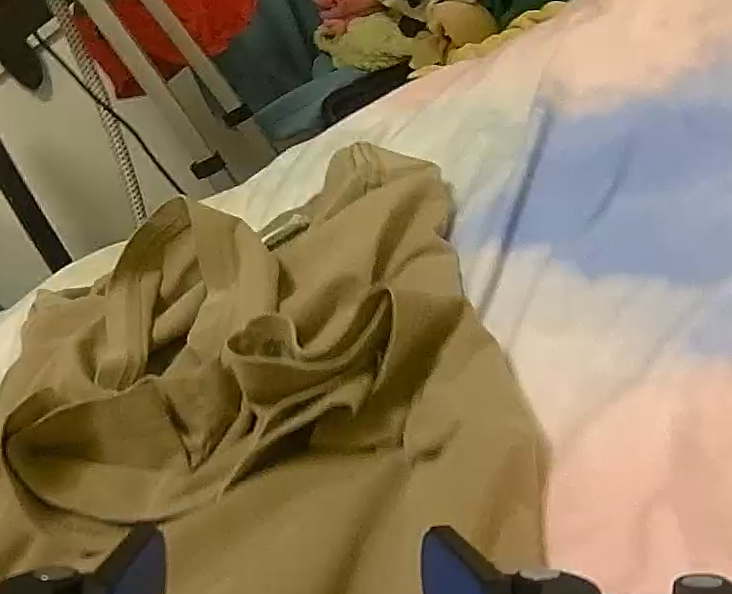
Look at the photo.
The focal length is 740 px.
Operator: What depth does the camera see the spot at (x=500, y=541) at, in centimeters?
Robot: about 21.9 centimeters
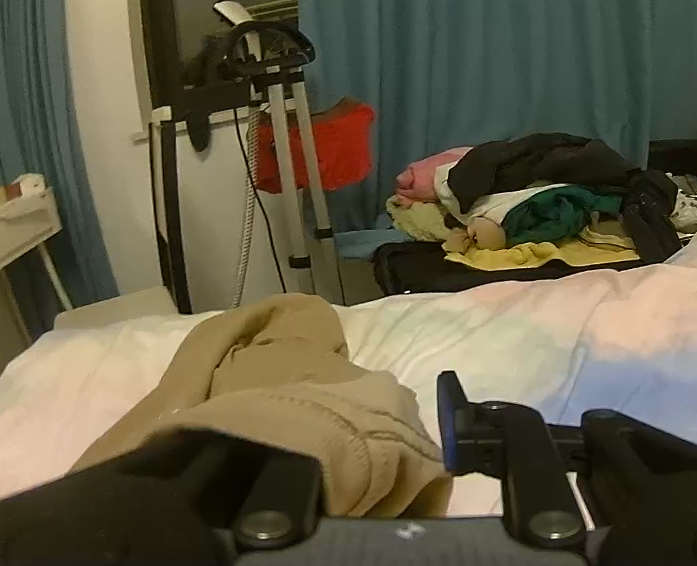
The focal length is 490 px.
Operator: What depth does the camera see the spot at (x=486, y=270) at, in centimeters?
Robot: about 107.2 centimeters
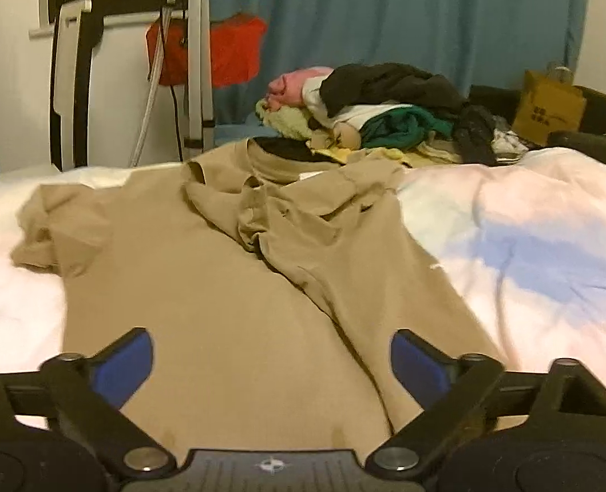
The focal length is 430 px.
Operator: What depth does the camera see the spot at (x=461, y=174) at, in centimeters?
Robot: about 67.9 centimeters
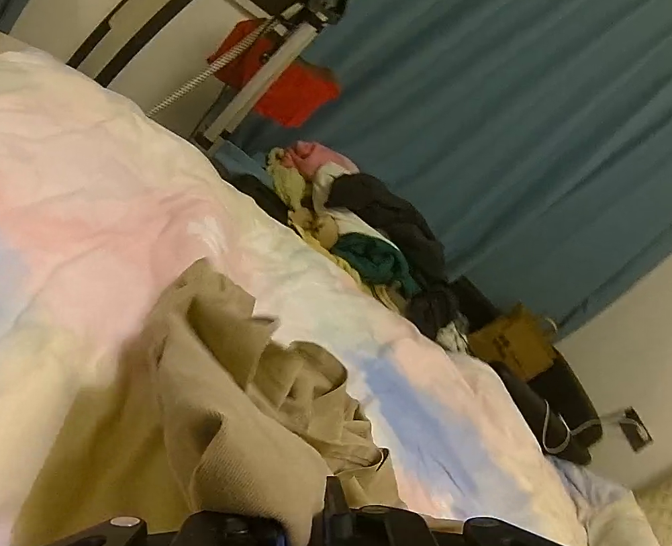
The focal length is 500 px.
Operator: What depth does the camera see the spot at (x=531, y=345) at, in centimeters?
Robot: about 187.1 centimeters
